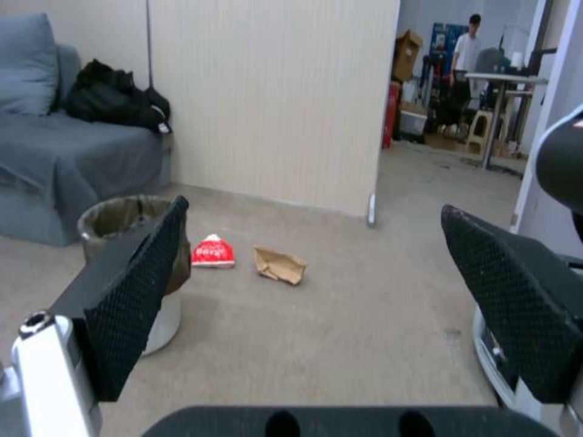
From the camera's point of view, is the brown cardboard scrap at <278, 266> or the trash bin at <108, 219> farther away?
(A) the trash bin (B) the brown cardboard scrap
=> B
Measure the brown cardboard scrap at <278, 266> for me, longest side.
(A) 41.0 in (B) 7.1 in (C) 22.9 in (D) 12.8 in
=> B
